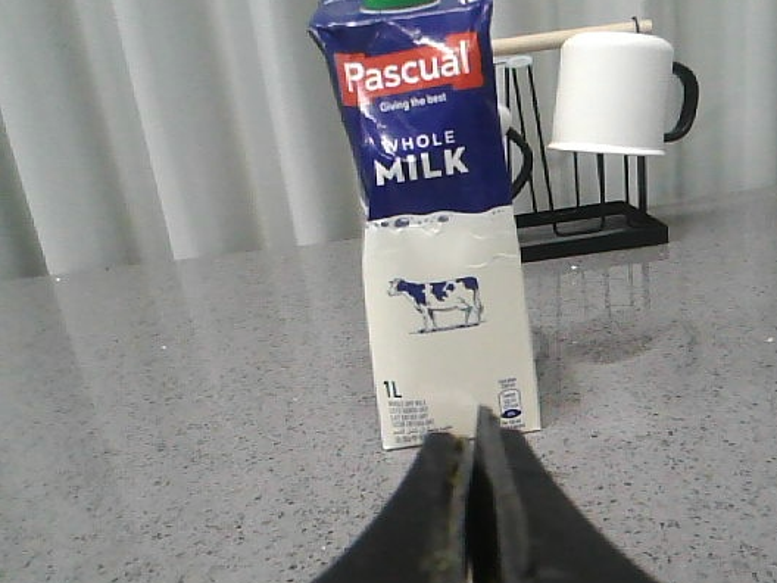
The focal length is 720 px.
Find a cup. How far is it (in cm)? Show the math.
Position in the image: (614, 75)
Endpoints: (620, 153), (633, 33)
Size in pixels = sqrt((633 - 620)^2 + (153 - 33)^2) = 121 px
Real size: about 8.6 cm
Depth = focal length * real size / size in pixels = 720 * 8.6 / 121 = 51.2 cm
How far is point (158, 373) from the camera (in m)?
0.47
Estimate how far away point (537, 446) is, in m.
0.33
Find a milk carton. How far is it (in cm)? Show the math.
Position in the image: (408, 53)
Endpoints: (365, 219), (509, 202)
Size in pixels = sqrt((509 - 365)^2 + (219 - 202)^2) = 145 px
Real size: about 5.8 cm
Depth = focal length * real size / size in pixels = 720 * 5.8 / 145 = 28.8 cm
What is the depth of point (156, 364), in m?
0.48
